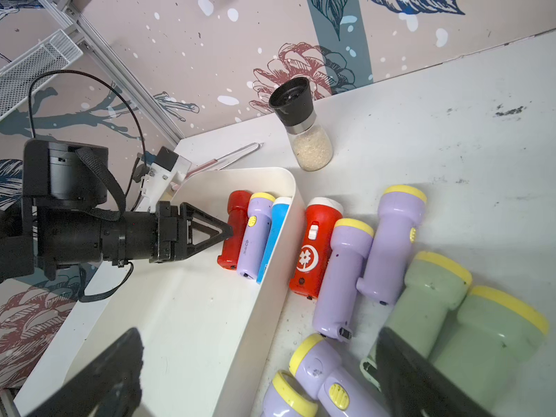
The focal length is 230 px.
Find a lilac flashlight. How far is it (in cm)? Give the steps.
Location: (403, 198)
Edges: (374, 300), (408, 185)
Apparent span = sqrt((408 - 374)^2 + (300 - 185)^2) = 120 px
Physical span ≈ 12.1 cm
Distance from the camera = focal length * physical span / apparent span = 230 * 12.1 / 120 = 23.2 cm
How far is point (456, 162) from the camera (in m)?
0.293
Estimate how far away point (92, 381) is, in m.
0.068
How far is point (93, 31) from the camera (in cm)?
61.7
